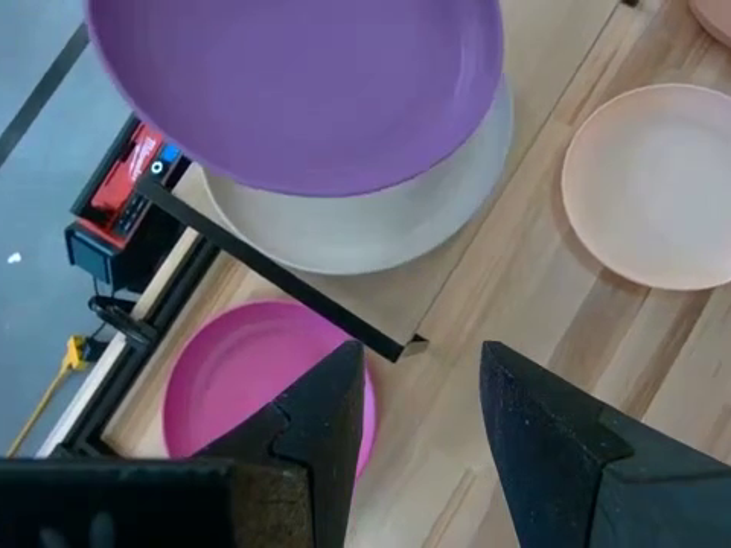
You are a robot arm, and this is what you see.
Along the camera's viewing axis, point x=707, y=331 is 40.3 cm out.
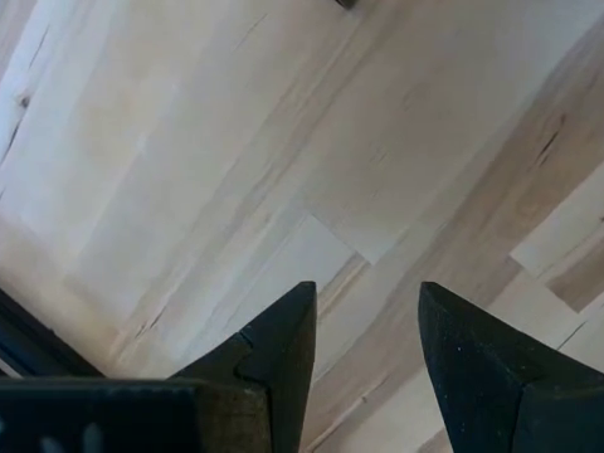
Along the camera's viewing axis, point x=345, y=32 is 18.5 cm out.
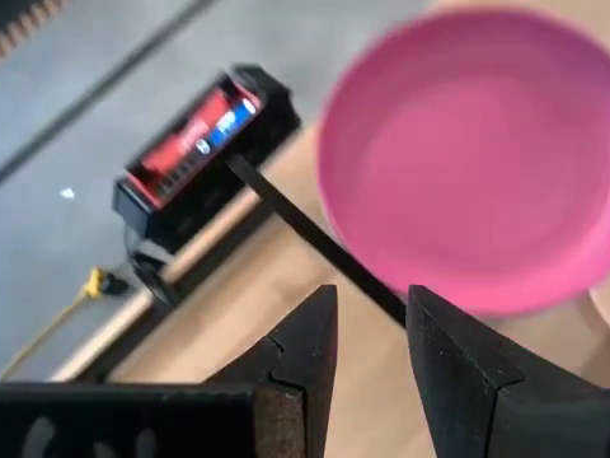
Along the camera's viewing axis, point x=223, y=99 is 107.9 cm out.
